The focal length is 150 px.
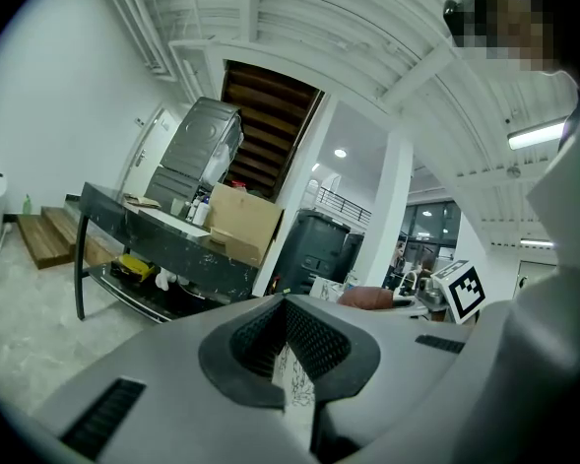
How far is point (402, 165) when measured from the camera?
127.6cm

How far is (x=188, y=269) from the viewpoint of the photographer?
484mm

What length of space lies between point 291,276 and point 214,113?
1781mm

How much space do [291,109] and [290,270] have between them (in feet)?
6.719

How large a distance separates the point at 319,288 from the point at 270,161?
2.265 m

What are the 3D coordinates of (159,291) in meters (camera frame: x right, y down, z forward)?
(-0.831, 0.393, 0.727)

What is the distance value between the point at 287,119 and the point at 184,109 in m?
2.286

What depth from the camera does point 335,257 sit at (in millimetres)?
1550

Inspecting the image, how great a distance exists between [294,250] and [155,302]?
1.203 metres

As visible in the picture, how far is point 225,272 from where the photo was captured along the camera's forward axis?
20.25 inches

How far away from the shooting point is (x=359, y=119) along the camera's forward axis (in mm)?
1757

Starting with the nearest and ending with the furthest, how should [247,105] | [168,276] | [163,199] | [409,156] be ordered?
[168,276] < [163,199] < [409,156] < [247,105]

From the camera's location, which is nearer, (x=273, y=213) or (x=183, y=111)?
(x=273, y=213)

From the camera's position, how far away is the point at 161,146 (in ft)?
6.993

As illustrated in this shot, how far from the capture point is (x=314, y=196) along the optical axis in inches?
111.67

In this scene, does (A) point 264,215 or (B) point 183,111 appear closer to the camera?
(A) point 264,215

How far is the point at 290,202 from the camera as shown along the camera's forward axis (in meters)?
1.280

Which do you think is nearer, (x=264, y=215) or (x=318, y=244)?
(x=264, y=215)

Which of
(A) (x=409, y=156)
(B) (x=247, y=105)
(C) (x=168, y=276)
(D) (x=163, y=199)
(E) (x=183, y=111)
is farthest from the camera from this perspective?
(E) (x=183, y=111)

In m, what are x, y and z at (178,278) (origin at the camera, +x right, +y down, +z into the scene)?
(-0.844, 0.366, 0.949)

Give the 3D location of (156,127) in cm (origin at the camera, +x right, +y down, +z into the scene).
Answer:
(-244.0, -190.6, 175.5)

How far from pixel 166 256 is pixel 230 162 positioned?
4.888 ft

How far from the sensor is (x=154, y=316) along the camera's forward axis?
1.767 feet
